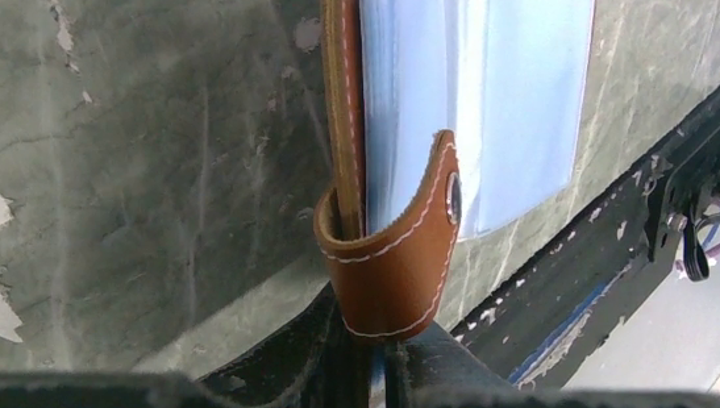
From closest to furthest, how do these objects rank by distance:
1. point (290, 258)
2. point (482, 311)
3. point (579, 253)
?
point (290, 258) < point (482, 311) < point (579, 253)

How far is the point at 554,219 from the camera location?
0.25 metres

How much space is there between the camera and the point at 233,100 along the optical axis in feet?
0.42

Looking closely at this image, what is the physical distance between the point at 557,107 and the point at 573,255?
103 millimetres

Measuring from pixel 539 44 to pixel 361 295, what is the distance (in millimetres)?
120

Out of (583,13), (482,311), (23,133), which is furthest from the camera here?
(482,311)

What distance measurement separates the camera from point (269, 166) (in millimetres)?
141

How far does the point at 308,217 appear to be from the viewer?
15.5 cm

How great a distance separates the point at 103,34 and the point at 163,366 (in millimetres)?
80

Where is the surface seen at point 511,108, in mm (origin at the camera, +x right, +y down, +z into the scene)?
(49, -31, 182)

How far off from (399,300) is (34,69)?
0.246 feet

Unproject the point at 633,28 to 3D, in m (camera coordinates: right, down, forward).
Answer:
(0.116, -0.074, 0.233)

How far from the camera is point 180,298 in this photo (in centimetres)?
13.8

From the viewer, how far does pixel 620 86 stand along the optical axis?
244mm

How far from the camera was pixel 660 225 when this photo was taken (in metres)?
0.32

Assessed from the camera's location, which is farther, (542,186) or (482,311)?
(482,311)

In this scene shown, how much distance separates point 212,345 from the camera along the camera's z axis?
0.15 metres

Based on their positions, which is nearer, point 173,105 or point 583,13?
point 173,105

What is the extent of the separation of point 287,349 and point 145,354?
0.06 m

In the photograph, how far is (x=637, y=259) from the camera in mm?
330

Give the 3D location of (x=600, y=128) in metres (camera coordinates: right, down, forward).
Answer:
(0.107, -0.034, 0.246)

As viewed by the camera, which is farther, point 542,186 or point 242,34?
point 542,186

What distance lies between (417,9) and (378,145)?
0.04 m
